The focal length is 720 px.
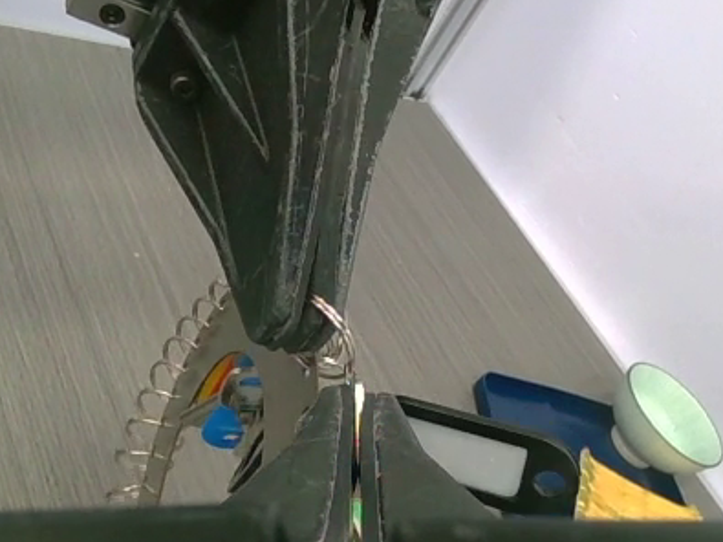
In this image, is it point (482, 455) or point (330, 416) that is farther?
point (482, 455)

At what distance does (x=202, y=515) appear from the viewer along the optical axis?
0.113 ft

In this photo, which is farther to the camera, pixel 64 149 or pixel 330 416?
pixel 64 149

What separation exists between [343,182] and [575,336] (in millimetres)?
655

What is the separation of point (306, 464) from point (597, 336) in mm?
737

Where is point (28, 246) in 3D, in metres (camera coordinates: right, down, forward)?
(-0.225, -0.016, 0.488)

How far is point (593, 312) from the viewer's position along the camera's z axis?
0.808 meters

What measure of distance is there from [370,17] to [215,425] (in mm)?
112

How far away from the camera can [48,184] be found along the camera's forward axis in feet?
1.760

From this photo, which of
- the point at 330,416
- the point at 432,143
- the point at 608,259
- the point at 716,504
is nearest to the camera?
the point at 330,416

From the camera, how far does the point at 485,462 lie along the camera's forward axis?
142 millimetres

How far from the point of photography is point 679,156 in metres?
0.745

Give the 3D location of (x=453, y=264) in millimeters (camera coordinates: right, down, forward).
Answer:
(93, -6, 732)

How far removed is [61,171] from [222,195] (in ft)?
1.420

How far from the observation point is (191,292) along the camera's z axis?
0.530m

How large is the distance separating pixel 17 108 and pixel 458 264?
0.421 meters

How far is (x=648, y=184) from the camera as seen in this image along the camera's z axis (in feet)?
2.530

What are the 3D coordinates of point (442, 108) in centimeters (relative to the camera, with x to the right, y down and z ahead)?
(11.1, -22.1, 99.9)

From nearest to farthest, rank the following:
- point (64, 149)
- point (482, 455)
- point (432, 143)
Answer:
1. point (482, 455)
2. point (64, 149)
3. point (432, 143)

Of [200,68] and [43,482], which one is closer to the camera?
[200,68]

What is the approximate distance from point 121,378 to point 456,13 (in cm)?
69.4

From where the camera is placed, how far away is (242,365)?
187mm

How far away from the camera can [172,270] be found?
0.538m
